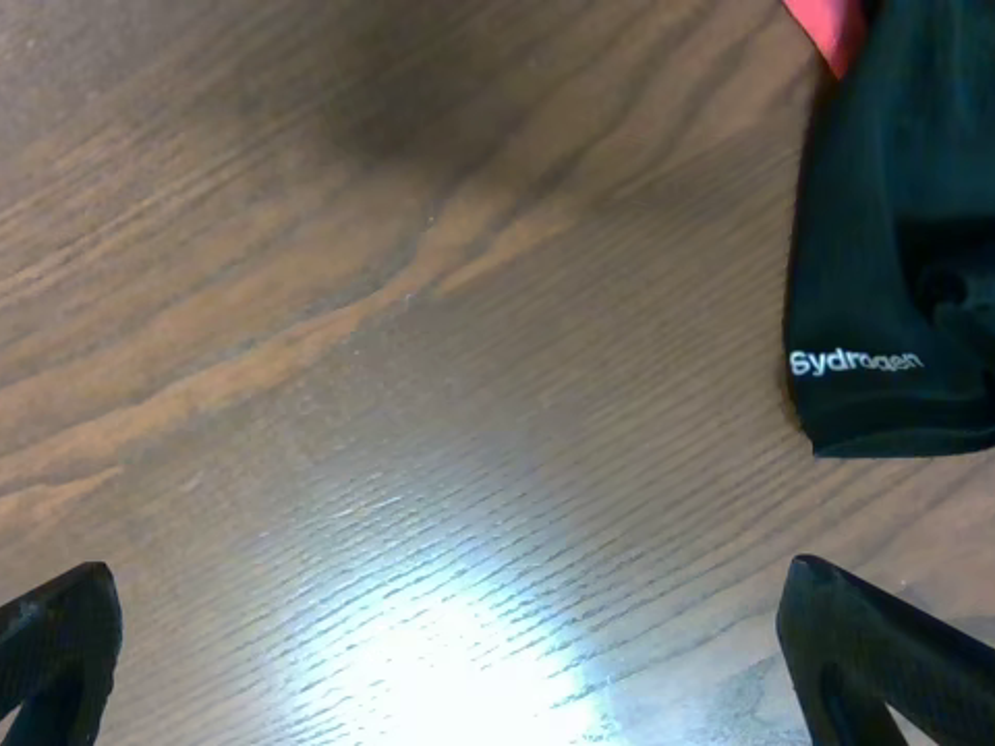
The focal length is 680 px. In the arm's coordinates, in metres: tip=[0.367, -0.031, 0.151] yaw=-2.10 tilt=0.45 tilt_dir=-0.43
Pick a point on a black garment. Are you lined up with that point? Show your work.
Black garment: pixel (948, 228)
Going straight down, the gripper lands at: (464, 468)
Error right in the image ≈ 0.173 m
Error up in the image ≈ 0.090 m
Image right, in the arm's axes = (cos(yaw), sin(yaw)) = (cos(-2.10), sin(-2.10)) = (-0.505, -0.863)
Image up, in the arm's axes = (-sin(yaw), cos(yaw)) = (0.863, -0.505)
Move = error right × image right + error up × image up = 0.173 × (-0.505, -0.863) + 0.090 × (0.863, -0.505) = (-0.010, -0.195) m
New position = tip + move = (0.367, -0.031) + (-0.010, -0.195) = (0.357, -0.226) m
Length of the move = √((-0.010)² + (-0.195)²) = 0.195 m
Lined up (within 0.02 m)? 0.195 ≥ 0.02, so no
